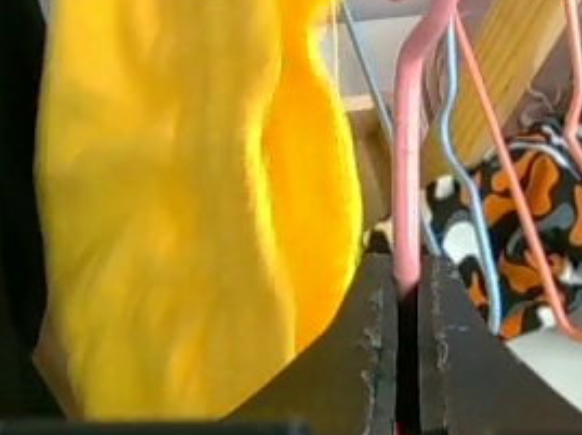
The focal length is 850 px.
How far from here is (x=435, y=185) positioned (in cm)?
59.6

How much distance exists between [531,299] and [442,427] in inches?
20.36

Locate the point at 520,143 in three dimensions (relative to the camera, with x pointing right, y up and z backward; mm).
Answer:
(163, 53, -586)

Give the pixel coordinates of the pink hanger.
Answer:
(407,141)

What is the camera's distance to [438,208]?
1.913 ft

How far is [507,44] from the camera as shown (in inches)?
19.31

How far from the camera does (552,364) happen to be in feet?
2.227

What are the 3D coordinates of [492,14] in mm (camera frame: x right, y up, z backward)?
(123, 125, -501)

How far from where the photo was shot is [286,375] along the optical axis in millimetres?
92

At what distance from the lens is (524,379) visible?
0.087 meters

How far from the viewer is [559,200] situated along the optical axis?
55.5cm

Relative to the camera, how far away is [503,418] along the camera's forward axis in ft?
0.249
